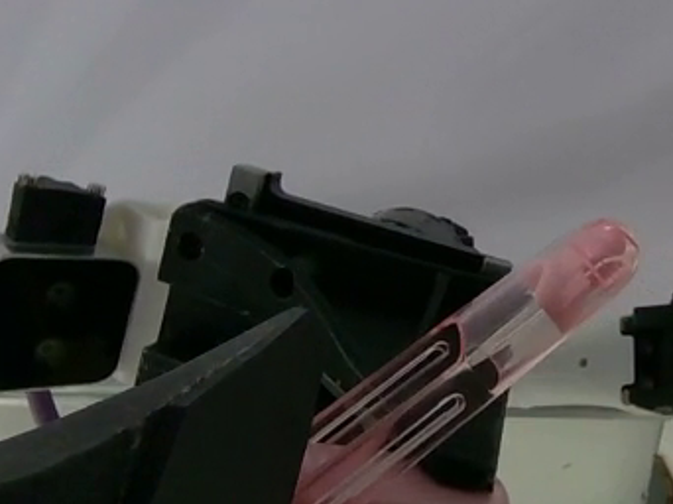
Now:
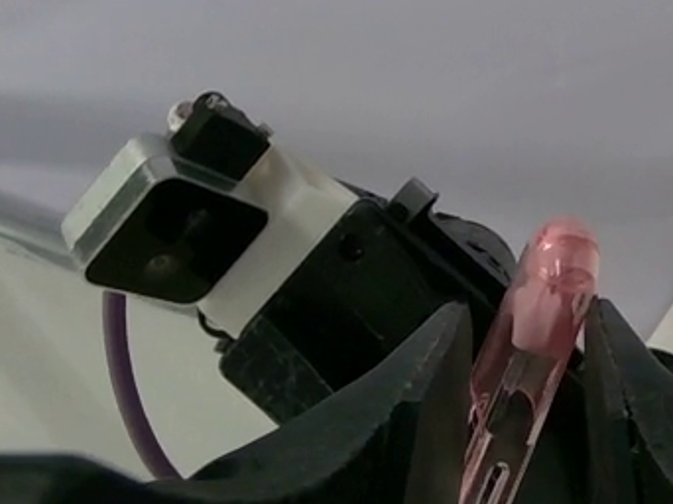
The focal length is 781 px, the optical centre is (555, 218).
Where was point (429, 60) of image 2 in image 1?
[396, 96]
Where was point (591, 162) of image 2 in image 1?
[580, 139]
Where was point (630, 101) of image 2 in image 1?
[595, 68]
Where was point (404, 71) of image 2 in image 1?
[376, 116]
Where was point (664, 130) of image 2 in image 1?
[637, 85]
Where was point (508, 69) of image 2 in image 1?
[471, 80]
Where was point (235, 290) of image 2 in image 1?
moved
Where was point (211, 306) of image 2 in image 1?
moved
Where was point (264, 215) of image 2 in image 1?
moved
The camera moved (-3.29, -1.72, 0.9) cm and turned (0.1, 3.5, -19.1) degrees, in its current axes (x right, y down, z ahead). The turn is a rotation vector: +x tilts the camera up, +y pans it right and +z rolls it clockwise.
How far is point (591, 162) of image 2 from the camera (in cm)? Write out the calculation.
Match in image 1: (580, 139)
Lens distortion: small
With the camera's turn undone = (580, 139) rotated by (-0.1, -3.5, 19.1) degrees = (557, 145)
Parallax in x = 557 - 591 = -34 px
Pixels from centre = 557 - 555 = 2 px
Depth = (focal length * move right - pixels from centre * move ahead) / parallax = (781 * (-3.29) - 2 * 0.9) / (-34) = (-2569.49 - 1.8) / (-34) = -2571.29 / (-34) = 75.6 cm
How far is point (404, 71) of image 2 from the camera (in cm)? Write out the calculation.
Match in image 1: (376, 116)
Lens distortion: small
With the camera's turn undone = (376, 116) rotated by (-0.1, -3.5, 19.1) degrees = (370, 54)
Parallax in x = 370 - 404 = -34 px
Pixels from centre = 370 - 555 = -185 px
Depth = (focal length * move right - pixels from centre * move ahead) / parallax = (781 * (-3.29) - (-185) * 0.9) / (-34) = (-2569.49 - (-166.5)) / (-34) = -2402.99 / (-34) = 70.7 cm
